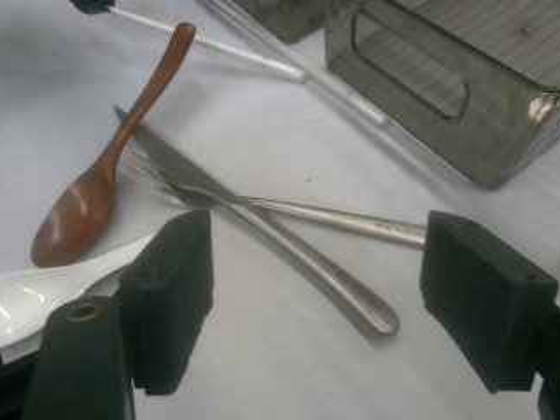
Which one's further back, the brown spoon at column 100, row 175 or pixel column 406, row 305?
The brown spoon at column 100, row 175
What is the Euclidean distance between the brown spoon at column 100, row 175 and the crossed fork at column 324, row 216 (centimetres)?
13.8 cm
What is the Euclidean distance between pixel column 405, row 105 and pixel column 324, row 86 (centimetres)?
6.7 cm
